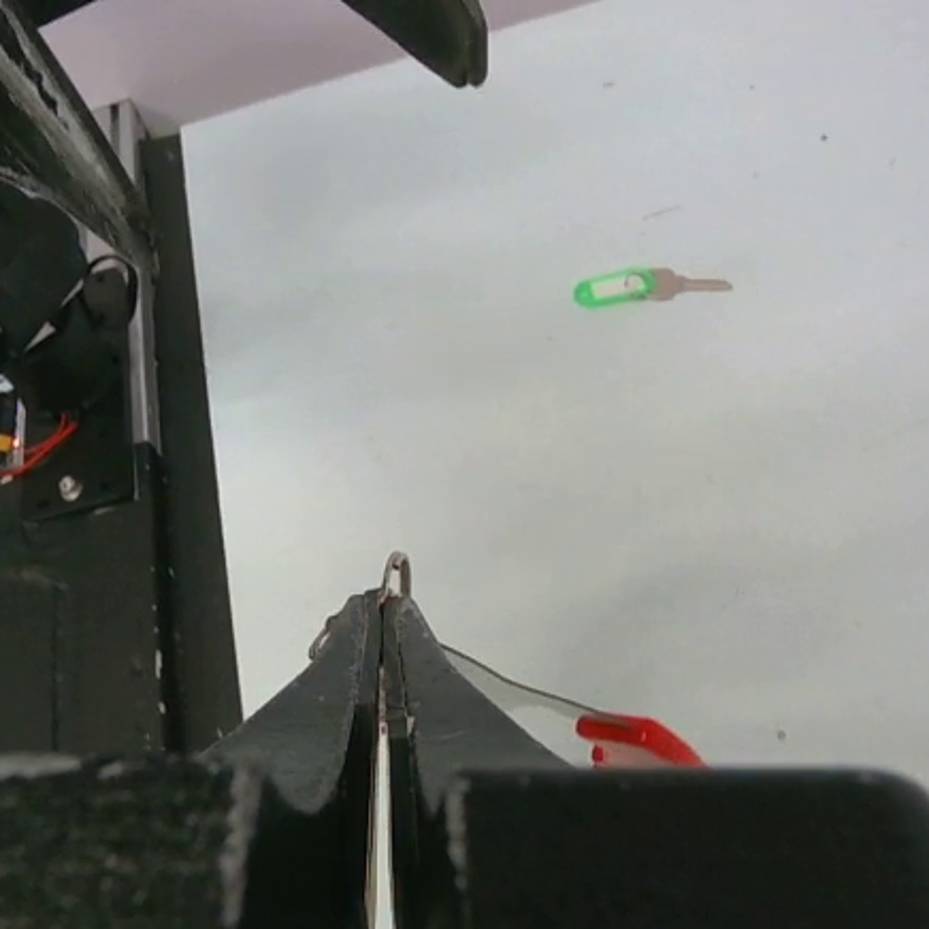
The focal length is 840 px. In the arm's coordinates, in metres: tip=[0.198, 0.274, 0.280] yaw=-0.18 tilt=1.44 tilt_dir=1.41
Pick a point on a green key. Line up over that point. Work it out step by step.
Green key: at (631, 286)
Going straight down, the gripper lands at: (488, 859)
Error right in the picture ≈ 0.111 m
Error up in the picture ≈ 0.329 m
Picture right, in the arm's axes = (cos(yaw), sin(yaw)) = (cos(-0.18), sin(-0.18)) = (0.984, -0.179)
Picture up, in the arm's axes = (-sin(yaw), cos(yaw)) = (0.179, 0.984)
Move = error right × picture right + error up × picture up = 0.111 × (0.984, -0.179) + 0.329 × (0.179, 0.984) = (0.168, 0.304) m
Goal = tip + move = (0.198, 0.274) + (0.168, 0.304) = (0.366, 0.578) m
Length of the move = √(0.168² + 0.304²) = 0.347 m
Lined up before moving (within 0.02 m)? 0.347 ≥ 0.02, so no
